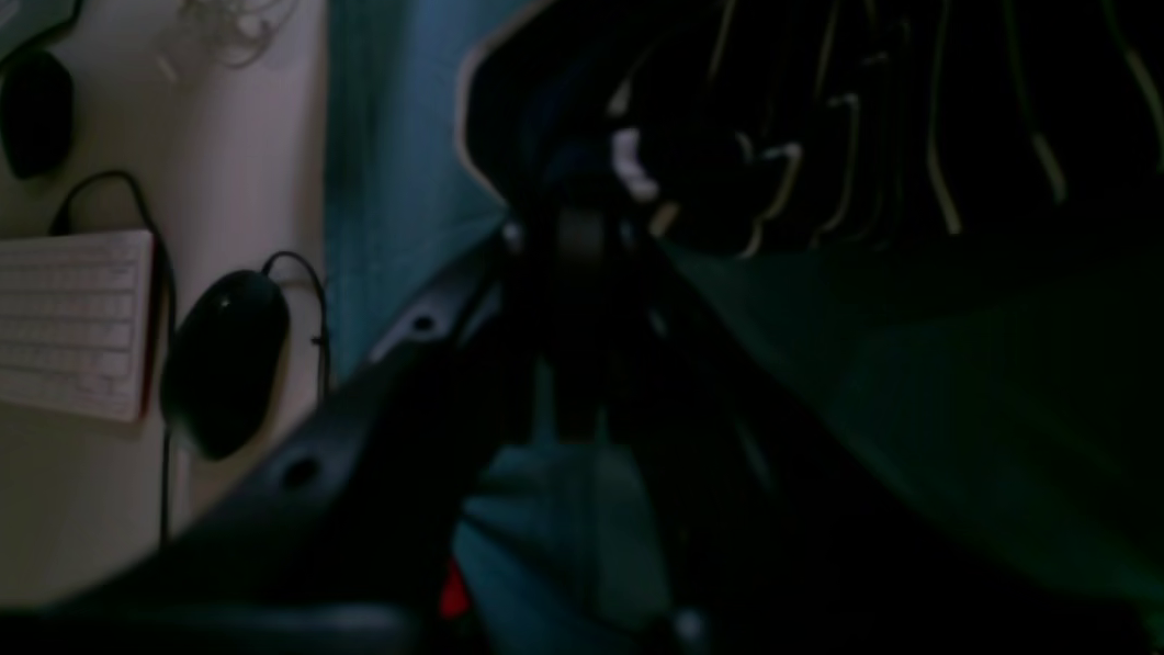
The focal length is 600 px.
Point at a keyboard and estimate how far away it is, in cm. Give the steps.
Location: (47, 324)
Endpoints: (41, 408), (52, 237)
Size in pixels = √((52 - 41)² + (408 - 237)²) = 171 px
Physical size ≈ 12.6 cm
Depth = focal length × physical size / size in pixels = 600 × 12.6 / 171 = 44.2 cm
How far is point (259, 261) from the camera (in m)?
0.357
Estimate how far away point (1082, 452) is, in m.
0.175
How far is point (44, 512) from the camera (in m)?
0.420
